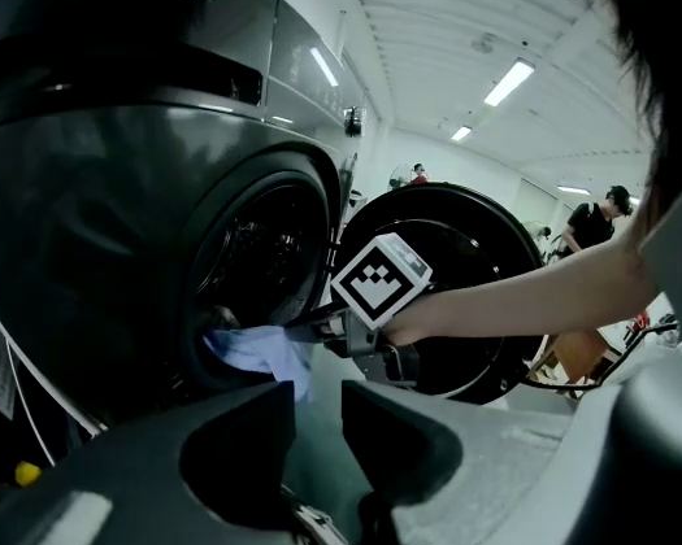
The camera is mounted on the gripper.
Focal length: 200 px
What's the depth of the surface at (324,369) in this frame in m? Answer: 0.753 metres
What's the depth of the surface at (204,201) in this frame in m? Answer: 0.125 metres
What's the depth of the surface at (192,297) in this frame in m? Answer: 0.145 metres
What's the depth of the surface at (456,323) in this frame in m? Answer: 0.209 metres
